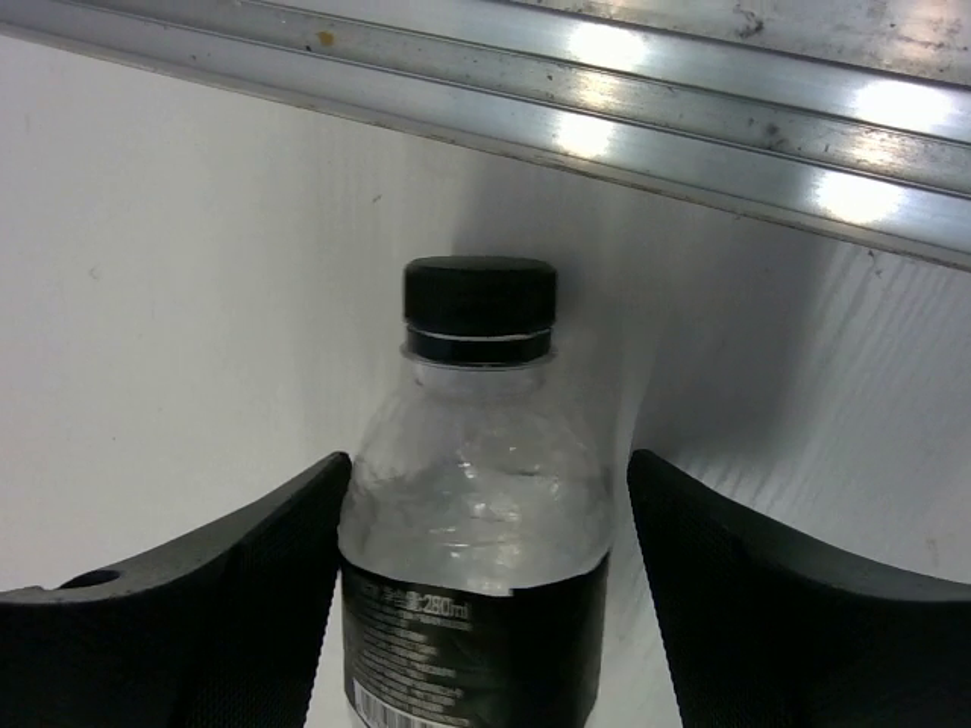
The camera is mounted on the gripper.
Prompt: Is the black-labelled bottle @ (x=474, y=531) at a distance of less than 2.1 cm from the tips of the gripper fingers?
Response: nope

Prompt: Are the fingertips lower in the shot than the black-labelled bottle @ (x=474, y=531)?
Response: nope

